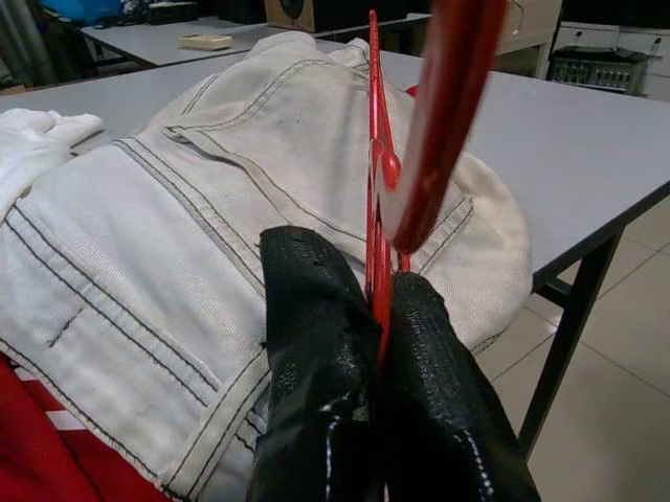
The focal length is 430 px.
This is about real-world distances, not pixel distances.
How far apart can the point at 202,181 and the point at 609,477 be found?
3.179ft

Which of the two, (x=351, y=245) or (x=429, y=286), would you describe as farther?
(x=351, y=245)

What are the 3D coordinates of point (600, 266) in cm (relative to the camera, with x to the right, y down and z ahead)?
(31.1, 2.2, 49.2)

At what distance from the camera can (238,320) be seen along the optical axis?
5.58 inches

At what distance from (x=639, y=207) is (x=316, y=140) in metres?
0.235

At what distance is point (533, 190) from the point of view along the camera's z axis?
0.986ft

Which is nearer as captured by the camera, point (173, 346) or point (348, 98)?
point (173, 346)

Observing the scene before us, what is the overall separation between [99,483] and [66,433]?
0.021 metres

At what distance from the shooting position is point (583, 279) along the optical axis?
0.519m

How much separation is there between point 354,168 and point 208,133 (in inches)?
3.52

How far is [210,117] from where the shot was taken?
26.2 cm

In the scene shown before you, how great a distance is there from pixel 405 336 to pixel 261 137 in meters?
0.189

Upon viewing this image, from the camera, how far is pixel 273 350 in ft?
0.236

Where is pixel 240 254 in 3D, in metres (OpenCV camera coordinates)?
(-0.035, 0.003, 0.157)

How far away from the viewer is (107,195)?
17.6cm

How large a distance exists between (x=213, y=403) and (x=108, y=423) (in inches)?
1.48

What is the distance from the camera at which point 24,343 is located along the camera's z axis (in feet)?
0.489

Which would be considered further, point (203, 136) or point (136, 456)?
point (203, 136)

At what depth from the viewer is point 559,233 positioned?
260mm

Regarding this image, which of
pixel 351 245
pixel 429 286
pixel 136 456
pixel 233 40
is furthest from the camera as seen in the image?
pixel 233 40

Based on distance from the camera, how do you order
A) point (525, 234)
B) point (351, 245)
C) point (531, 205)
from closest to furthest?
point (351, 245) → point (525, 234) → point (531, 205)

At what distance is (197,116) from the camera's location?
10.45 inches

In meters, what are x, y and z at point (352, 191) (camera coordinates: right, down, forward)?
(0.008, -0.025, 0.190)
